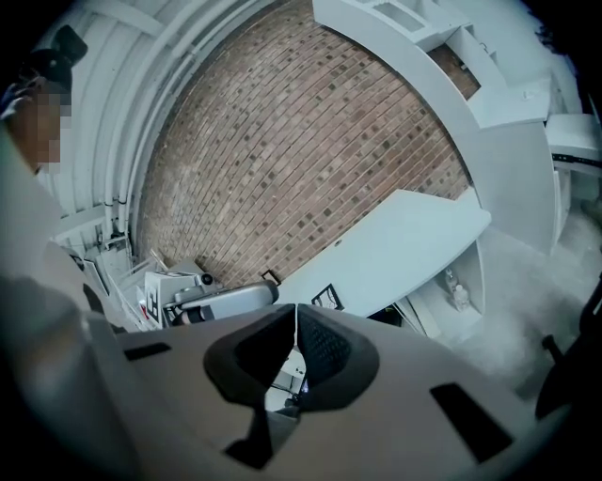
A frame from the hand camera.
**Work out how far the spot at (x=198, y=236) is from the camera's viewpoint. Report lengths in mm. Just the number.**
1126

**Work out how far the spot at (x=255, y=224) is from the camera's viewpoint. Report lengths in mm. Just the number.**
991

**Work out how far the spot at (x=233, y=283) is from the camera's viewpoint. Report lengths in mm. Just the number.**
1252

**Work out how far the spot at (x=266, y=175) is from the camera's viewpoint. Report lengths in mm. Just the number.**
852

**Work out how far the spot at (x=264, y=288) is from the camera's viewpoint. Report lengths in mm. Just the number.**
127

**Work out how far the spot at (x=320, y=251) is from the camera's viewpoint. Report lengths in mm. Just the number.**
981

